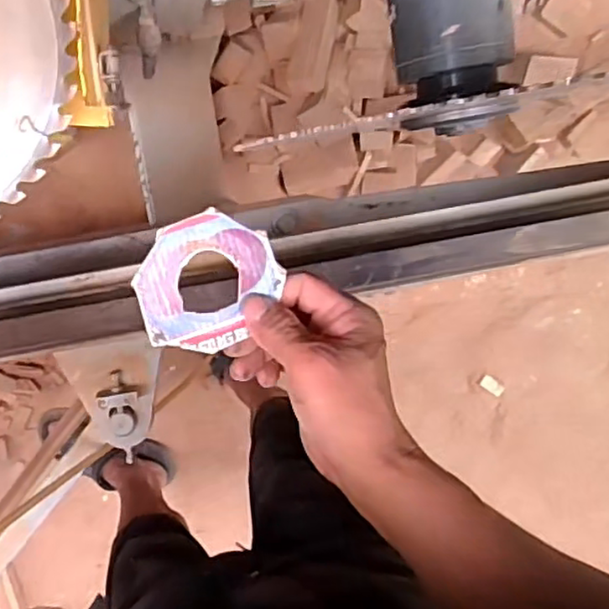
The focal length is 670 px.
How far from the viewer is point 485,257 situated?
0.574 m

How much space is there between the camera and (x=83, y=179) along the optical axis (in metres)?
0.903

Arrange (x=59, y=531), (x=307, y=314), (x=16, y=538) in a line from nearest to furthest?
(x=307, y=314)
(x=16, y=538)
(x=59, y=531)

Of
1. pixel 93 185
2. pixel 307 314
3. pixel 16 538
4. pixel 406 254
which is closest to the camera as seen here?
pixel 307 314

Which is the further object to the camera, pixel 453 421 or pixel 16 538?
pixel 453 421

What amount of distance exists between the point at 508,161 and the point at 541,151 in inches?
2.13

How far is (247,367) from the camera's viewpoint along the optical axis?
0.420 metres

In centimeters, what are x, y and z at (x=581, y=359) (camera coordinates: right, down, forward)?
(53.3, 10.5, 140.6)

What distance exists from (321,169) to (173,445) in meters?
0.708

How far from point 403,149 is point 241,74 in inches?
11.71

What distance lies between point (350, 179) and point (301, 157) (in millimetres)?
93

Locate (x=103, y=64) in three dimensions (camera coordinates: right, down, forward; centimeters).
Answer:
(-10.3, -12.3, 32.5)

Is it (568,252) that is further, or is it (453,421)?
(453,421)

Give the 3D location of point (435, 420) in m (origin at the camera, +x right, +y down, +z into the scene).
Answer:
(0.254, 0.232, 1.403)

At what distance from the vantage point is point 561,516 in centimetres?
149.4

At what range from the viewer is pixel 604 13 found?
120.3 centimetres

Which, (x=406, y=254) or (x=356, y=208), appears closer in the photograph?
(x=406, y=254)

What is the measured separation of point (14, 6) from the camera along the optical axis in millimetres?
385

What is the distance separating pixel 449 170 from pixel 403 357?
37.9 cm

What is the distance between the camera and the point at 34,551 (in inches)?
52.93

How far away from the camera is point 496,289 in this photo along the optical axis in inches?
52.99

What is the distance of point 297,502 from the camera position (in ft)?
2.223

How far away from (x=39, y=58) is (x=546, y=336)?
1189mm
